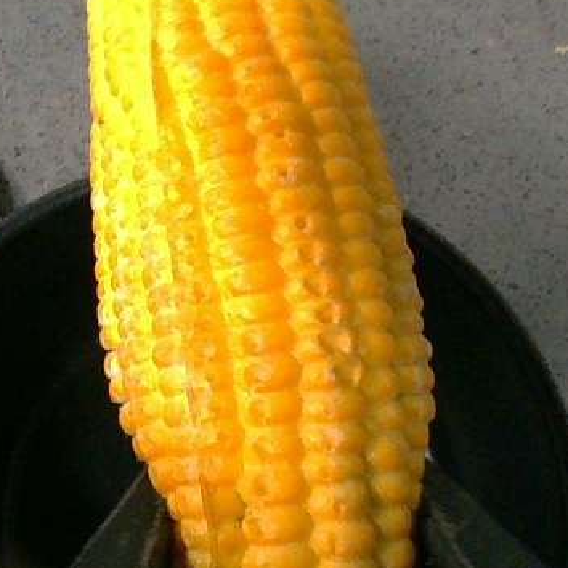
- Gripper needs to face the corn. What's the shift across and up/down in millimetres? No need to be exact. Tell me briefly.
- 5 mm to the left and 32 mm up.
